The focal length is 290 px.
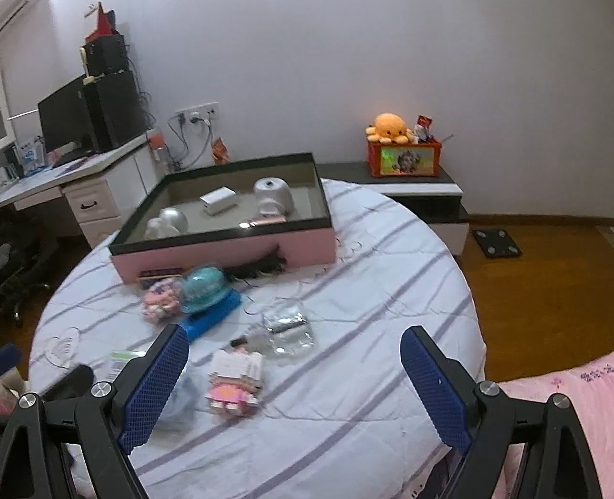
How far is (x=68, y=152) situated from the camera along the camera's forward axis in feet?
4.392

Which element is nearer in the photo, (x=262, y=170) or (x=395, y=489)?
(x=395, y=489)

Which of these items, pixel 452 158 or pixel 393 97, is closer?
pixel 393 97

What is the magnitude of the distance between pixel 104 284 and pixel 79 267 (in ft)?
0.325

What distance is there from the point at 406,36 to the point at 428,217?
88.0cm

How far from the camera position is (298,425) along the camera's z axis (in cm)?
18.6

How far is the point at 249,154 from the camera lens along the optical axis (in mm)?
1469

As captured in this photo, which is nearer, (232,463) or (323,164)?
(232,463)

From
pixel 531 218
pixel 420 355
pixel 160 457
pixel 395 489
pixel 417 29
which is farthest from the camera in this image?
pixel 531 218

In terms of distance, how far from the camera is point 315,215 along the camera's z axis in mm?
421

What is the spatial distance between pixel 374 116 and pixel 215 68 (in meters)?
0.824

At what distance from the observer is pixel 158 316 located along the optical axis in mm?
270

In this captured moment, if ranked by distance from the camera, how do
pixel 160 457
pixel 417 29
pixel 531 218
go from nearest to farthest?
pixel 160 457 → pixel 417 29 → pixel 531 218

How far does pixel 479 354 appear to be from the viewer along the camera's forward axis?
228 millimetres

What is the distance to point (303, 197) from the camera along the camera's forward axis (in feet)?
1.557

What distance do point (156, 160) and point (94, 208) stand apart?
1.433 feet

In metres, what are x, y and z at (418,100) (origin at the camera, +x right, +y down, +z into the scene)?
(0.563, -0.736, 1.252)

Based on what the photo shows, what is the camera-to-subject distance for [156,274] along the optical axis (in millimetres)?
322

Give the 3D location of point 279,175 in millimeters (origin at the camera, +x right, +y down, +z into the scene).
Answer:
(-49, -131, 510)

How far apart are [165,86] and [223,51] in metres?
0.366

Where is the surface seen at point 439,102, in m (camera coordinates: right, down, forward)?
(0.676, -0.738, 1.244)

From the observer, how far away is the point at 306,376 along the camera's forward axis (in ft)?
0.726

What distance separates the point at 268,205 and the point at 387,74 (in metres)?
1.198
